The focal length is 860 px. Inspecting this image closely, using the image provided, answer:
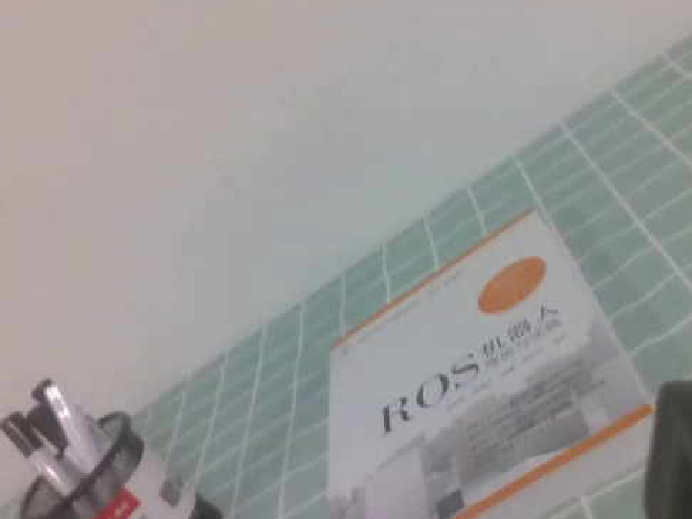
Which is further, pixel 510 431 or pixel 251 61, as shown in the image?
pixel 251 61

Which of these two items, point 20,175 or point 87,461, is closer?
point 87,461

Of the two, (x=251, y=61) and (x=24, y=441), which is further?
(x=251, y=61)

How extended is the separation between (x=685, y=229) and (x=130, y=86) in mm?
478

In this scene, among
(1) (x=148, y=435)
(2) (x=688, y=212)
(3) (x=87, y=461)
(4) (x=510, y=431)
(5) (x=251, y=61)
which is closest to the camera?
(4) (x=510, y=431)

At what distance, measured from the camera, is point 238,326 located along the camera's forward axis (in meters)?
0.855

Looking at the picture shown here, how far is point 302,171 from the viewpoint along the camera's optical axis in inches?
30.90

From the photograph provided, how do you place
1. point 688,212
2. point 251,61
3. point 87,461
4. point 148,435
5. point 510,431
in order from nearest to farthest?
point 510,431, point 688,212, point 87,461, point 251,61, point 148,435

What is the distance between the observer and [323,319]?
2.516 feet

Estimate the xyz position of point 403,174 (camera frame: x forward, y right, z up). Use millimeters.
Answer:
(784, 52, 78)

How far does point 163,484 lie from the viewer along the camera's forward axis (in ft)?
1.872

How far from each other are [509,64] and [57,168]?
0.410 m

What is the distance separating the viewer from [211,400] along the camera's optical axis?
31.23 inches

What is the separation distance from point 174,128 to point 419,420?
1.290 feet

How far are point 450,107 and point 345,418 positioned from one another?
1.060 feet

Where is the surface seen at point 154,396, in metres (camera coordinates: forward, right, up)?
(0.891, -0.197, -0.141)

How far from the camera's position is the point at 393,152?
2.545 ft

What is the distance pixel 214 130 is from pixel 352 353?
0.263 metres

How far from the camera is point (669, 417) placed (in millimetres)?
109

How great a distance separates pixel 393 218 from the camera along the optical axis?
0.802 m

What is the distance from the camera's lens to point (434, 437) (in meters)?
0.477

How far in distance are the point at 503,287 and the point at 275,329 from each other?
32.7 cm

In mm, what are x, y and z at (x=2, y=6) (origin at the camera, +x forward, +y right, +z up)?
(730, -281, 208)
